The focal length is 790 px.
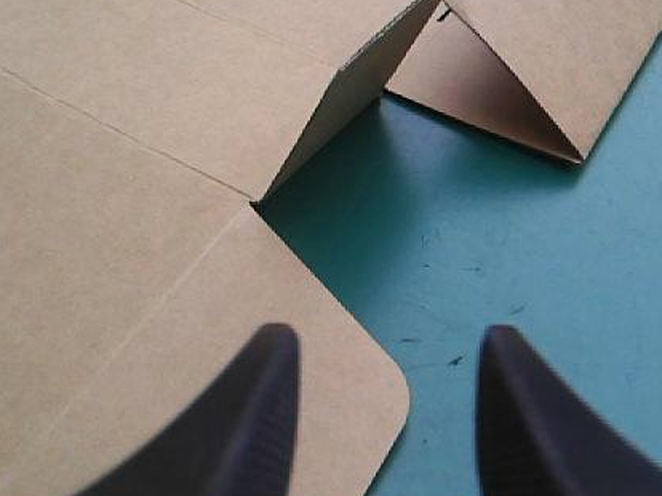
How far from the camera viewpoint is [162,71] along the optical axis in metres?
0.381

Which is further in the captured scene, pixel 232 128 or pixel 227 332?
pixel 232 128

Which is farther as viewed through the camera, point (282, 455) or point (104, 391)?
point (104, 391)

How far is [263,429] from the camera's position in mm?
95

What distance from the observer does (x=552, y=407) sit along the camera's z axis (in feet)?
0.309

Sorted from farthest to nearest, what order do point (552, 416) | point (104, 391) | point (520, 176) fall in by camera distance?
point (520, 176) > point (104, 391) > point (552, 416)

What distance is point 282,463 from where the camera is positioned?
0.364 ft

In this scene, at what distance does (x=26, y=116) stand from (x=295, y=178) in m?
0.126

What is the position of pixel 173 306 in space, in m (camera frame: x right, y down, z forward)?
(-0.059, 0.022, 0.305)

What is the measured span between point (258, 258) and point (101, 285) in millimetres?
59

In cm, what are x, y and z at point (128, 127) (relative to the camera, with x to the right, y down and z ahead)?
(-9.1, -5.5, 35.9)

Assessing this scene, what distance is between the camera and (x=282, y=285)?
31.1 cm

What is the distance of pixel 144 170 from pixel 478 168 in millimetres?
146

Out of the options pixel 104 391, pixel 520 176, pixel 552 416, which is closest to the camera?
pixel 552 416

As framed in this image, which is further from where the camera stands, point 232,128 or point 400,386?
point 232,128

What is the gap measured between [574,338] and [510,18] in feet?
0.452

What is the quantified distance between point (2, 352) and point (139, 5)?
0.201m

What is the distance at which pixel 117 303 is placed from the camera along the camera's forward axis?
30.6 centimetres

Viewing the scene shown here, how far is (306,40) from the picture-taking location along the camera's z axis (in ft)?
1.299

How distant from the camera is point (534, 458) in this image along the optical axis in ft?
0.285

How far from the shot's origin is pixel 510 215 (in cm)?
33.0

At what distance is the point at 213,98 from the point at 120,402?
0.497 feet

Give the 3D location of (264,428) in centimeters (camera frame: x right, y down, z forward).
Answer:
(-0.8, 2.1, 9.6)
